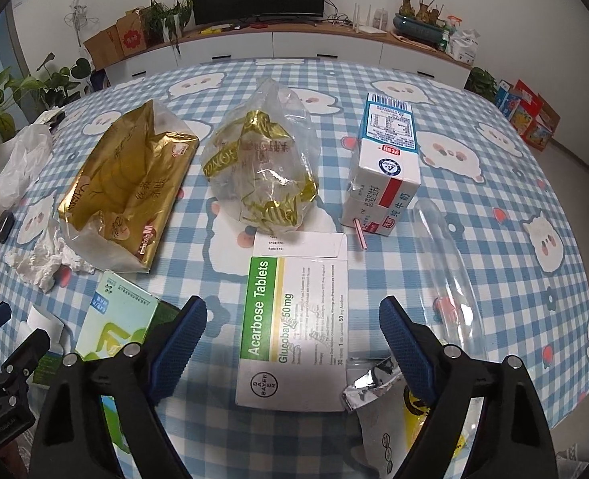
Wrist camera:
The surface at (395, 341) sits 9.3 cm from the camera.
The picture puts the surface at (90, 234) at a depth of 12.2 cm.
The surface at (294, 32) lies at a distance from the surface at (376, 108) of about 118.4 cm.
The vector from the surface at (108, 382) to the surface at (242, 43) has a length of 141.4 cm.
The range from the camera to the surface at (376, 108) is 17.1 cm.
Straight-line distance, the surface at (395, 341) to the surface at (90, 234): 18.6 cm.
